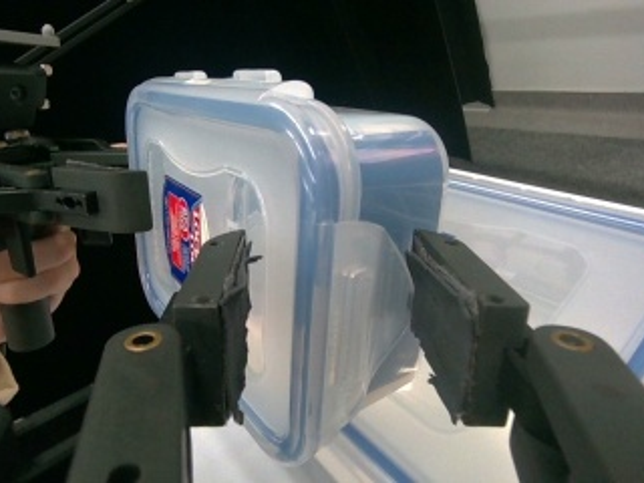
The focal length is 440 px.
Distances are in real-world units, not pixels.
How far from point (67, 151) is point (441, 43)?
1.101 m

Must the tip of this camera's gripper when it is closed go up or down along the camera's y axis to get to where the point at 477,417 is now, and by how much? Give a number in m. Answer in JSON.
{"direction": "down", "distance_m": 0.024}

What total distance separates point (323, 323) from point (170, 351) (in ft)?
0.117

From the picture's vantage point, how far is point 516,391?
2.79 inches

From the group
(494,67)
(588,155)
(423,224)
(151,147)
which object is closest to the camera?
(423,224)

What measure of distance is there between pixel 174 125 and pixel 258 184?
0.077m

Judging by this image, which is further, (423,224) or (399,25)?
(399,25)

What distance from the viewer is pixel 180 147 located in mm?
158

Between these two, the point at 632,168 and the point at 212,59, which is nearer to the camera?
the point at 212,59

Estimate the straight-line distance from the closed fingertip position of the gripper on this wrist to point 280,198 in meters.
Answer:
0.029

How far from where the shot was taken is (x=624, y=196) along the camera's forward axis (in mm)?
1277

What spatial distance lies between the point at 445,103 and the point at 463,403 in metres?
1.297

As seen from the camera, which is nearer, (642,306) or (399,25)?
(642,306)

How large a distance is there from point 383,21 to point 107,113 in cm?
75.8

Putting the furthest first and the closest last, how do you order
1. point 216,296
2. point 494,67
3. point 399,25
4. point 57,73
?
1. point 494,67
2. point 399,25
3. point 57,73
4. point 216,296

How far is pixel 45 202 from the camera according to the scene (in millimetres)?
159

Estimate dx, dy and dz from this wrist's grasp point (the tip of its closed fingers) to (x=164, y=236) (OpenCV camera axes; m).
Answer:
(-0.070, -0.009, 0.074)

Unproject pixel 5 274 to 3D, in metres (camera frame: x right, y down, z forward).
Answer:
(-0.163, 0.017, 0.214)

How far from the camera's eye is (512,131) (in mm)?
1656

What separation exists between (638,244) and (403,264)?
10.0 cm

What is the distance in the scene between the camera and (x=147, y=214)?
17.0 centimetres

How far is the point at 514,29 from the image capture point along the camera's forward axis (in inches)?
60.82

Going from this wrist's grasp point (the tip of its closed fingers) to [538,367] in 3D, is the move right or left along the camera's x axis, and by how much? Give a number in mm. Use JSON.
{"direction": "right", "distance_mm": 30}

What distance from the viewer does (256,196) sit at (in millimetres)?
99

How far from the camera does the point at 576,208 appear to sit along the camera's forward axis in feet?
0.558

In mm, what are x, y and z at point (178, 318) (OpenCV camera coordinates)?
(-23, 12, 68)

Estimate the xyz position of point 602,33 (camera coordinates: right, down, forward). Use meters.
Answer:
(0.844, -0.630, 1.369)
